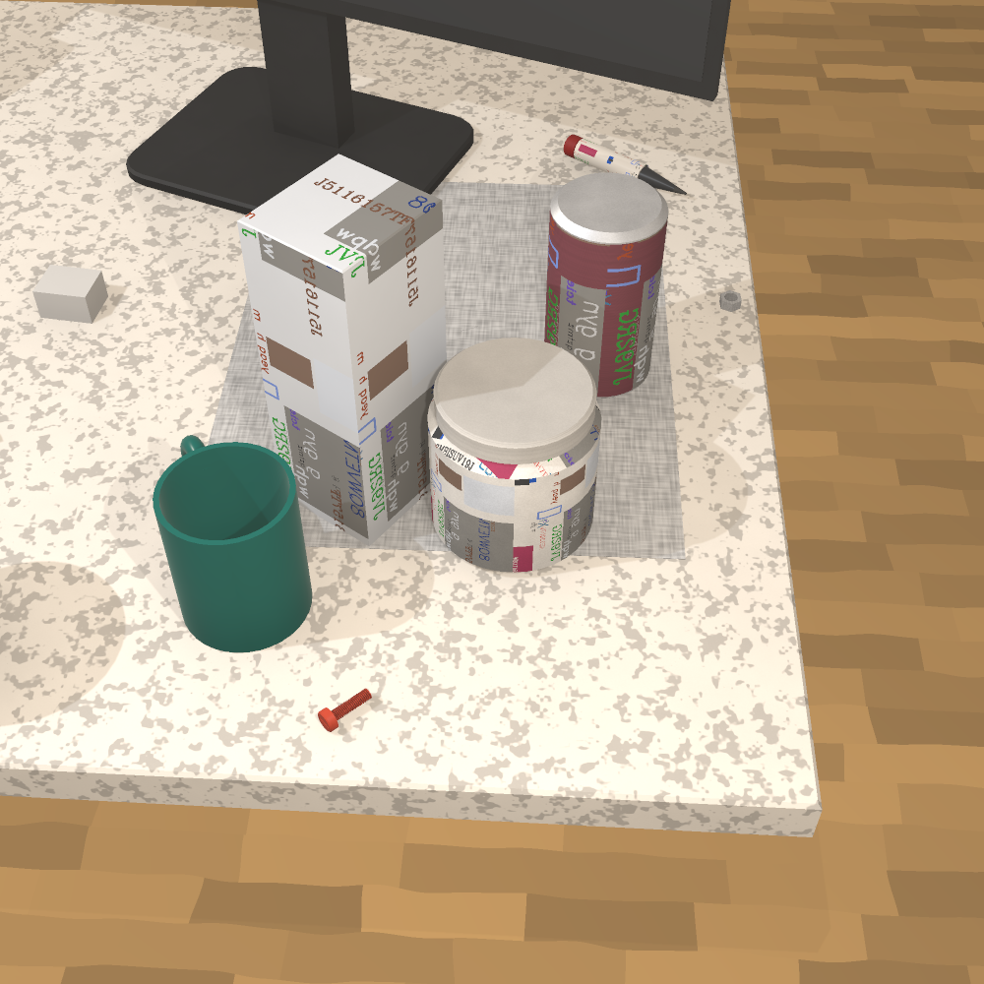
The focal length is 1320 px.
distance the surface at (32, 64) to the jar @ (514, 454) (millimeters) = 668
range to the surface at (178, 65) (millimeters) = 1077
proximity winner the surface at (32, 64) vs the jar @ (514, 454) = jar @ (514, 454)
